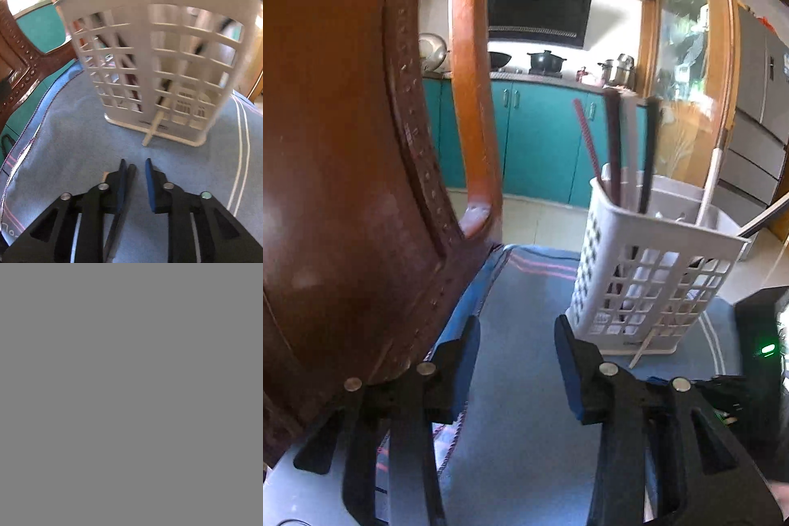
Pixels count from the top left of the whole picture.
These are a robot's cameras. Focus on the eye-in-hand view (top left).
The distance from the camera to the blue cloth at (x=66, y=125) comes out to 160 millimeters.
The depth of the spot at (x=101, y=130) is 153 millimeters.
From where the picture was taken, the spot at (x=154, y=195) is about 73 millimeters away.
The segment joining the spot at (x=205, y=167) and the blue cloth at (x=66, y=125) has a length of 183 millimeters.
